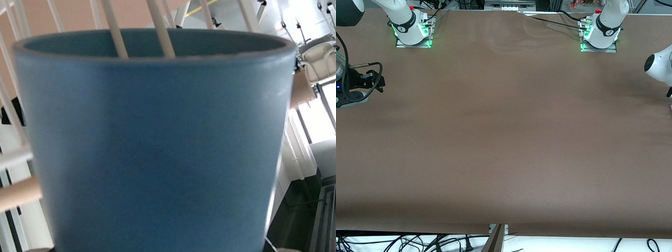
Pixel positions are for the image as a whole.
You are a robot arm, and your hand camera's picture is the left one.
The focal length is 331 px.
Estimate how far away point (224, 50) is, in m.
0.124
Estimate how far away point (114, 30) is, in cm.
11.5
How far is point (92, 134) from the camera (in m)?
0.067
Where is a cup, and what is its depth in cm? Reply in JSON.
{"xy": [155, 162], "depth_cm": 6.8}
